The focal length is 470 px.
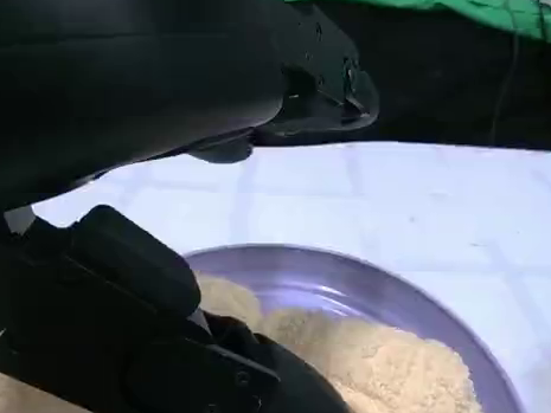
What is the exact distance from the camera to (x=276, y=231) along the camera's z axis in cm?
32.8

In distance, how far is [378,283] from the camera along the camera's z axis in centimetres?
24.5

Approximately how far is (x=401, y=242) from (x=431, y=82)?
48.3cm

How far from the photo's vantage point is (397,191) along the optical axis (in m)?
0.39

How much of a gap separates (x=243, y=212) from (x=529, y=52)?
568mm

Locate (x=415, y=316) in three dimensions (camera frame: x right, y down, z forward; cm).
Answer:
(7.0, 5.5, 22.9)

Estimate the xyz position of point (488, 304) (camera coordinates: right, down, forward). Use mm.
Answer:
(124, 58, 265)

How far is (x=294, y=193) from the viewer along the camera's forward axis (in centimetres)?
37.9

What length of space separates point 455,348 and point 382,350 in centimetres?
8.1

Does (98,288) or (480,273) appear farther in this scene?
(480,273)

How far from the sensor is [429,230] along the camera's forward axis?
33.4 cm

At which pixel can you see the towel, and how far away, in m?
[379,402], 0.133 m

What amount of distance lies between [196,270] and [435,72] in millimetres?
596

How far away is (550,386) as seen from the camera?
21.4cm

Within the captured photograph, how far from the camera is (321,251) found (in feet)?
0.85

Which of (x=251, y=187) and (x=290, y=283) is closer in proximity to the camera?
(x=290, y=283)

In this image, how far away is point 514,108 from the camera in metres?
0.73

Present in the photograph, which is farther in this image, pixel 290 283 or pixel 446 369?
pixel 290 283
